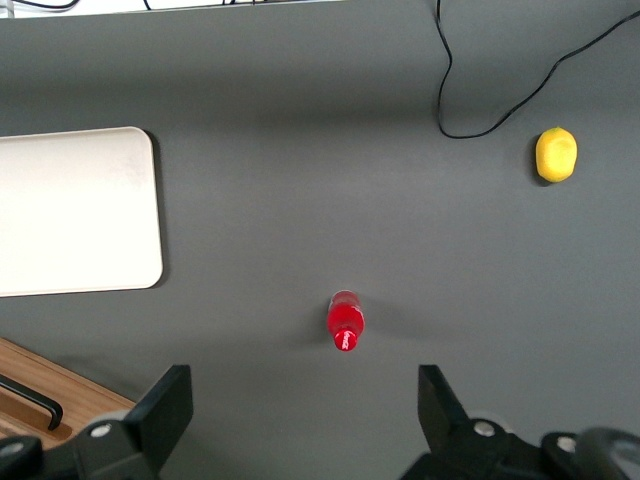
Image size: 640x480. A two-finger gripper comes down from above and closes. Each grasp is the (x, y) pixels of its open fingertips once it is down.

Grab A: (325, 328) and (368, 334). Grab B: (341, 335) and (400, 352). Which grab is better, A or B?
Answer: A

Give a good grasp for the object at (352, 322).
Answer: [[315, 327], [378, 330]]

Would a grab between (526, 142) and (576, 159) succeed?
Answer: Yes

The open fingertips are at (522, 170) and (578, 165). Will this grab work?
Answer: Yes

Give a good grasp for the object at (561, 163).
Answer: [[544, 128], [561, 182]]

